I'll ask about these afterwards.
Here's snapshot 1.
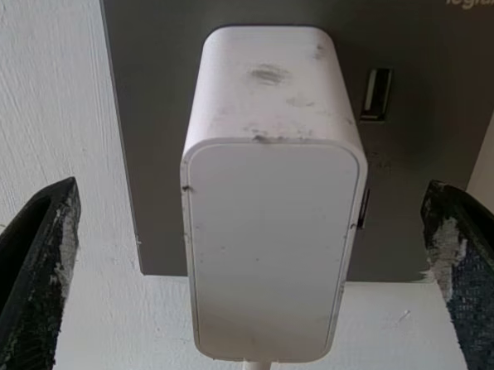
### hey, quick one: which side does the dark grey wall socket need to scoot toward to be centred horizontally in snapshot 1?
Right.

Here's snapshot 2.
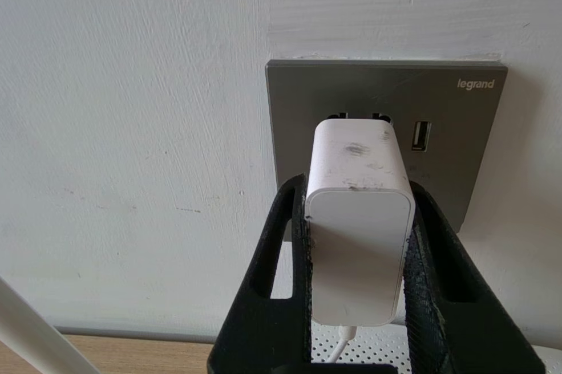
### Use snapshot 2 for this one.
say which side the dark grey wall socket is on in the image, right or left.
Right.

